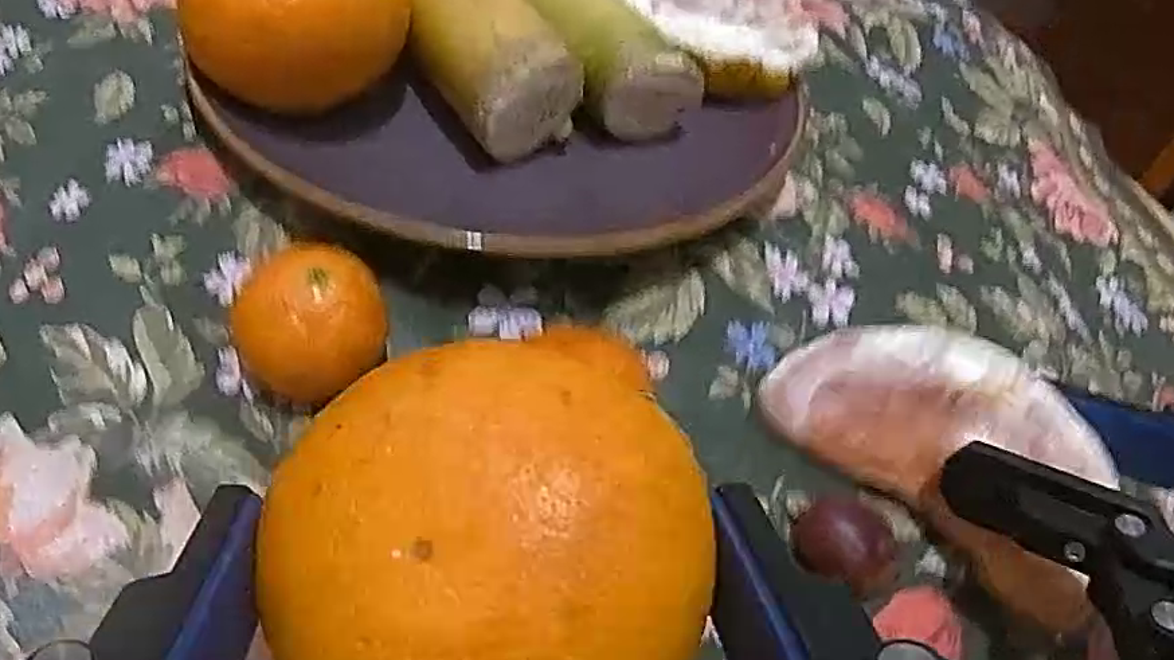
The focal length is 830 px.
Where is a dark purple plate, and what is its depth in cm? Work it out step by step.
Position in the image: (392, 164)
Endpoints: (219, 144), (783, 179)
Span in pixels = √((783 - 219)² + (179 - 144)²) = 565 px
Actual span ≈ 15.1 cm
Depth = focal length × actual span / span in pixels = 830 × 15.1 / 565 = 22.2 cm
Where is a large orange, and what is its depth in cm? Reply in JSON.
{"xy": [482, 541], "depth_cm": 9.0}
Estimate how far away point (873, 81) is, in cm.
29.4
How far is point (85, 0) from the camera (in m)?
0.253
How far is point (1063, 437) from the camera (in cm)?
16.0
